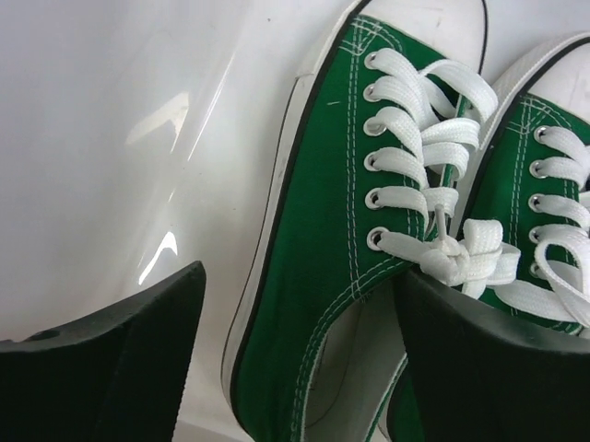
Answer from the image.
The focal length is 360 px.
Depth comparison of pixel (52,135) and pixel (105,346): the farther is pixel (52,135).
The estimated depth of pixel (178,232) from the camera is nineteen centimetres.
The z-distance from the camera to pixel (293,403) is fourteen centimetres.
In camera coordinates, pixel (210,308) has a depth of twenty centimetres.
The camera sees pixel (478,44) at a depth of eighteen centimetres.
